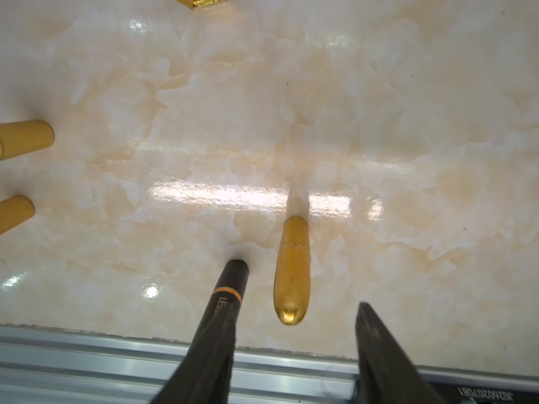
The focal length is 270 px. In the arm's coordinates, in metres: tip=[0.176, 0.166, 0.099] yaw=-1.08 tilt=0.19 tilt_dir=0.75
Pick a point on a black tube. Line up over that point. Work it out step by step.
Black tube: pixel (228, 291)
Spot straight below the gripper: (303, 210)
Error right in the picture ≈ -0.046 m
Error up in the picture ≈ -0.040 m
Picture right, in the arm's axes = (cos(yaw), sin(yaw)) = (cos(-1.08), sin(-1.08)) = (0.471, -0.882)
Picture up, in the arm's axes = (-sin(yaw), cos(yaw)) = (0.882, 0.471)
Move = error right · picture right + error up · picture up = -0.046 · (0.471, -0.882) + (-0.040) · (0.882, 0.471) = (-0.057, 0.022) m
New position = tip + move = (0.176, 0.166) + (-0.057, 0.022) = (0.119, 0.188) m
Length of the move = √((-0.057)² + 0.022²) = 0.061 m
Lined up before moving (within 0.02 m)? 0.061 ≥ 0.02, so no
